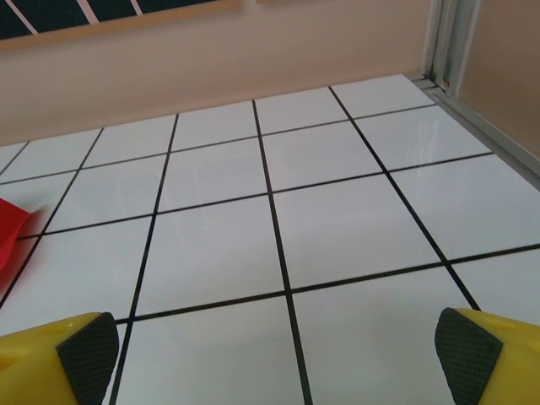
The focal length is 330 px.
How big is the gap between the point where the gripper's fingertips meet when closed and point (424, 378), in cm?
11.0

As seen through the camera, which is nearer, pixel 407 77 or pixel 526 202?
pixel 526 202

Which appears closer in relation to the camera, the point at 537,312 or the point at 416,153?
the point at 537,312

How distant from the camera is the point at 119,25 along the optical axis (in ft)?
1.301

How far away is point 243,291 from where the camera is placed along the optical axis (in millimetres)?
212

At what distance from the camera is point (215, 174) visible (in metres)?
0.316

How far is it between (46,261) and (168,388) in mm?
157

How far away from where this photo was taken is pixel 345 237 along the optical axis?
9.22 inches

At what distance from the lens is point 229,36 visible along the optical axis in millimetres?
418

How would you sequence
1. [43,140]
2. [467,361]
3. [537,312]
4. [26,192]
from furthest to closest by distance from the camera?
[43,140]
[26,192]
[537,312]
[467,361]

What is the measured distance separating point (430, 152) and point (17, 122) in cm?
51.3

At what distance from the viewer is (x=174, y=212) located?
0.282 meters

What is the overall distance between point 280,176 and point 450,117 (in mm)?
187

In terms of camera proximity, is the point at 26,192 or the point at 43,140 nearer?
the point at 26,192

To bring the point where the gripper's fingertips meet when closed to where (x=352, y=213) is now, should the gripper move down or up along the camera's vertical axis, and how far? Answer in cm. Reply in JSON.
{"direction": "up", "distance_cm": 2.9}

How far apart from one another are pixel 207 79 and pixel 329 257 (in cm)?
32.4

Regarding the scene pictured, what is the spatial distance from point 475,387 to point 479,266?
0.148 meters

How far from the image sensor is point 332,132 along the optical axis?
1.132 ft

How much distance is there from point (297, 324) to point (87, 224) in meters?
0.205

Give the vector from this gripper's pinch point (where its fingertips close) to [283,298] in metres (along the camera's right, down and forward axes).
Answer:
(0.007, 0.022, 0.111)

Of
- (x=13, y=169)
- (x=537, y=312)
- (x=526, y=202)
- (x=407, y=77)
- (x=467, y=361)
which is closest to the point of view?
(x=467, y=361)

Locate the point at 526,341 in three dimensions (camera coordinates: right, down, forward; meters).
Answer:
(0.054, 0.028, 0.069)

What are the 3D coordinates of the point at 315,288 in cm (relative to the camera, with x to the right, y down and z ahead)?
(2.9, 5.1, 20.6)

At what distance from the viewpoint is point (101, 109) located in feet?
1.471

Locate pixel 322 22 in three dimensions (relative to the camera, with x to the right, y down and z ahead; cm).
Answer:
(6.7, -23.3, 42.1)

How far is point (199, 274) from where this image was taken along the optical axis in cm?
22.7

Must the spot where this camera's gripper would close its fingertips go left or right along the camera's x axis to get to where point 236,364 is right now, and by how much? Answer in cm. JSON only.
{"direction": "left", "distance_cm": 2.0}
